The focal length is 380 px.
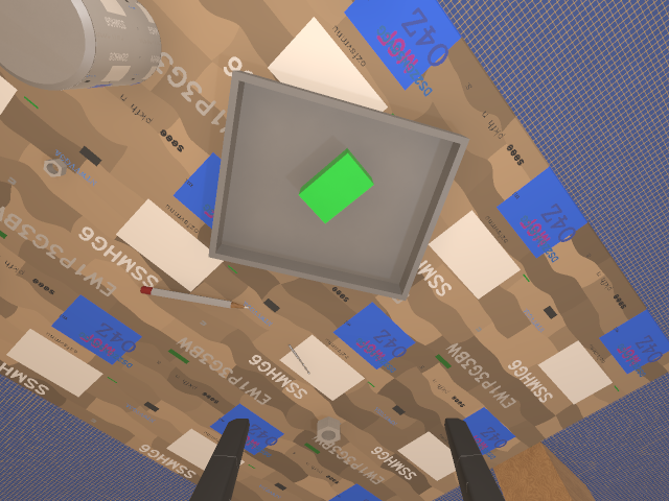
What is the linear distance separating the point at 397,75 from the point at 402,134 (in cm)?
5.3

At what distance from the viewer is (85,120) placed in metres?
0.376

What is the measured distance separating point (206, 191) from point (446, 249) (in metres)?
0.271

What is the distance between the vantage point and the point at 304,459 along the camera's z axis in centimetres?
58.6

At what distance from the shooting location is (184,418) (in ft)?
1.799

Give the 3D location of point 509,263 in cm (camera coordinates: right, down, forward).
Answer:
(20.6, 1.5, 43.7)

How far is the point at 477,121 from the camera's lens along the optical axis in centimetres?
37.0

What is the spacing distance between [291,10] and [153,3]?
11.8 centimetres

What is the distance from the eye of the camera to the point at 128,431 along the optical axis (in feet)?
1.839

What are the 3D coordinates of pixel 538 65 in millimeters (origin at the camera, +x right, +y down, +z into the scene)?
(649, -586, 1180)

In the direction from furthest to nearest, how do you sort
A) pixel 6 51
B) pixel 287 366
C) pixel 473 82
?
pixel 287 366, pixel 473 82, pixel 6 51

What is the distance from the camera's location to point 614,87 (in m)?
1.202

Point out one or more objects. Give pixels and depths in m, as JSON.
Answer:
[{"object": "can", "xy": [70, 41], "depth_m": 0.249}, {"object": "block", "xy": [336, 186], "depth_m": 0.370}, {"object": "tray", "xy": [299, 149], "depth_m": 0.381}, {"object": "nut", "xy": [50, 168], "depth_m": 0.393}, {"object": "pencil", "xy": [189, 297], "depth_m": 0.451}]

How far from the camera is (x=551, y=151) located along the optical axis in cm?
129.4

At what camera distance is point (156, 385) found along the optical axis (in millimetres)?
522

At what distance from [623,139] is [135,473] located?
267.3 centimetres

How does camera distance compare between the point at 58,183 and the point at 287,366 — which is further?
the point at 287,366

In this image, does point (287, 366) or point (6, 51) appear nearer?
point (6, 51)
